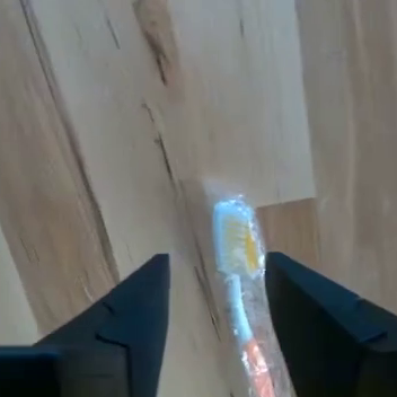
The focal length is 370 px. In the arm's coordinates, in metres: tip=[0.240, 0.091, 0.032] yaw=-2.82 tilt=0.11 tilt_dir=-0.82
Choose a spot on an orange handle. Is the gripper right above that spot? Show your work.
Orange handle: pixel (259, 376)
Going straight down, the gripper lands at: (219, 223)
Gap right in the picture: about 0.020 m
Gap up in the picture: about -0.076 m
Picture right, in the arm's axes = (cos(yaw), sin(yaw)) = (cos(-2.82), sin(-2.82)) = (-0.949, -0.316)
Picture up, in the arm's axes = (-sin(yaw), cos(yaw)) = (0.316, -0.949)
Move = gap right * picture right + gap up * picture up = 0.020 * (-0.949, -0.316) + (-0.076) * (0.316, -0.949) = (-0.043, 0.066) m
New position = tip + move = (0.240, 0.091) + (-0.043, 0.066) = (0.197, 0.157) m
Length of the move = sqrt((-0.043)^2 + 0.066^2) = 0.079 m
Lined up (within 0.02 m)? 0.079 >= 0.02, so no
